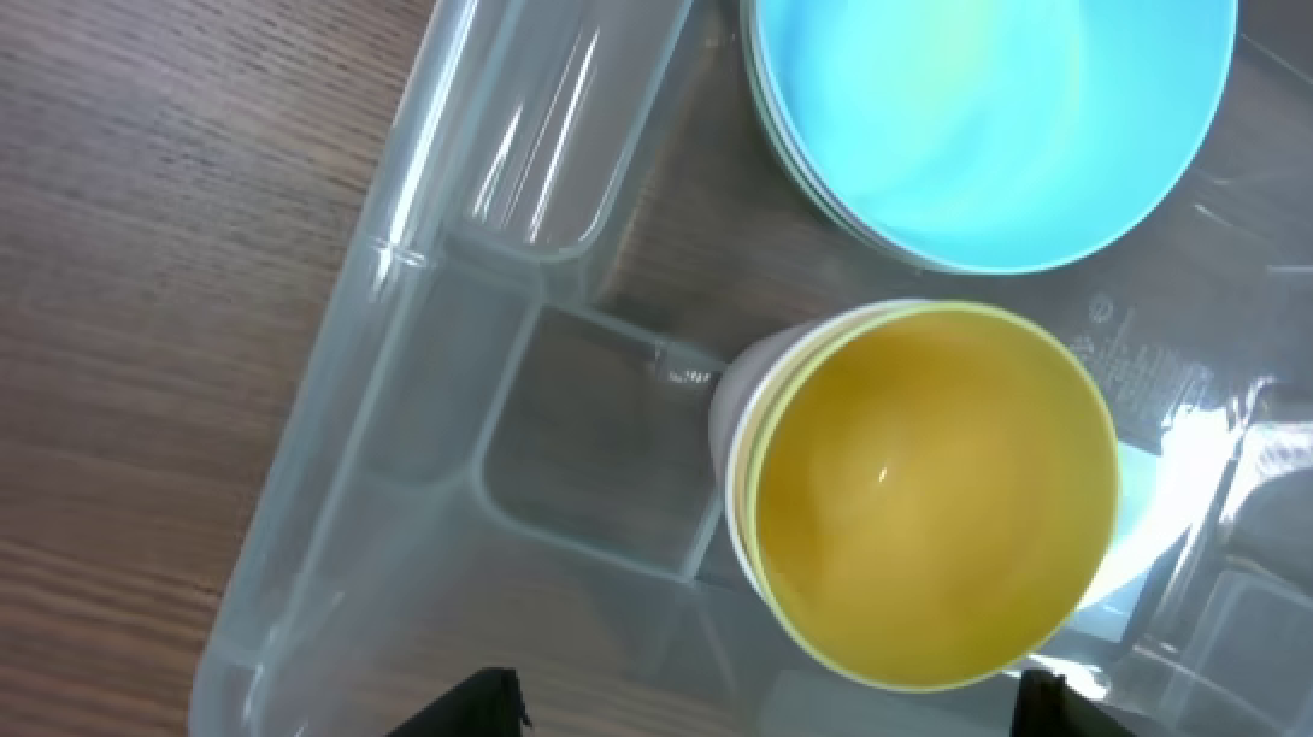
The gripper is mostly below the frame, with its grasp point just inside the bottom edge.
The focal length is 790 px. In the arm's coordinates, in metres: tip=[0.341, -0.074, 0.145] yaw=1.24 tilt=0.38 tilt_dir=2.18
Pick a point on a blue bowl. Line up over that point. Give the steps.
Blue bowl: at (998, 116)
Going straight down, the gripper lands at: (655, 463)
Offset right in the image ≈ 0.099 m
Offset up in the image ≈ 0.105 m
Image right, in the arm's axes = (cos(yaw), sin(yaw)) = (cos(1.24), sin(1.24)) = (0.325, 0.946)
Image up, in the arm's axes = (-sin(yaw), cos(yaw)) = (-0.946, 0.325)
Move = offset right × image right + offset up × image up = 0.099 × (0.325, 0.946) + 0.105 × (-0.946, 0.325) = (-0.067, 0.128) m
Goal = tip + move = (0.341, -0.074) + (-0.067, 0.128) = (0.274, 0.054) m
Distance to move = √((-0.067)² + 0.128²) = 0.144 m
Lined up before the move (within 0.02 m)? 0.144 ≥ 0.02, so no
